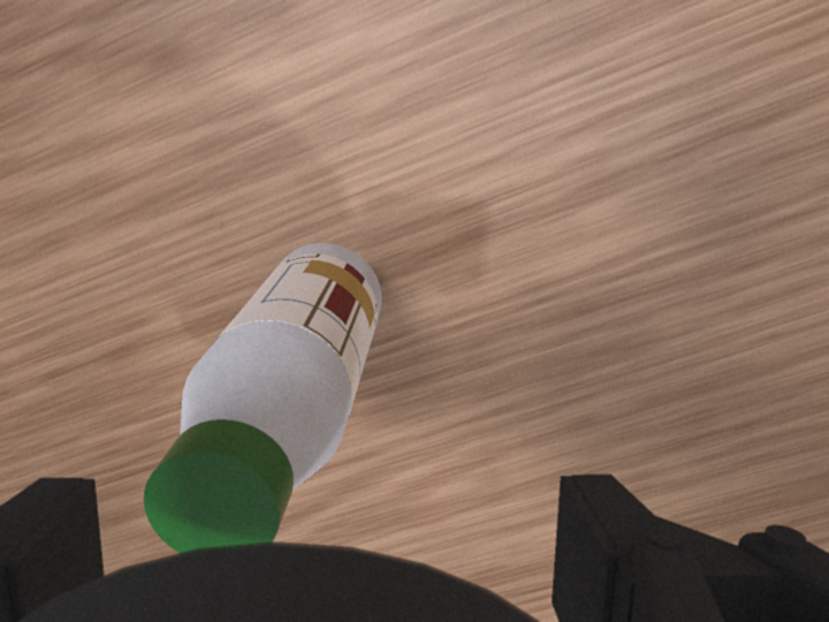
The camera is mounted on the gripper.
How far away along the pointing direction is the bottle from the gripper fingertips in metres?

0.057 m

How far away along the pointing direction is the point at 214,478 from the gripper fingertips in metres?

0.036 m

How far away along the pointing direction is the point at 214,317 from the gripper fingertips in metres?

0.174 m

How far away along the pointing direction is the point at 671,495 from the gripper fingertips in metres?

0.165 m

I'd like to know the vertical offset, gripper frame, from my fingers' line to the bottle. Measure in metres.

Up by 0.002 m

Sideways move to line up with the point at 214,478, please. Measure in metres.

Left by 0.028 m

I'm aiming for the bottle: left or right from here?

Left

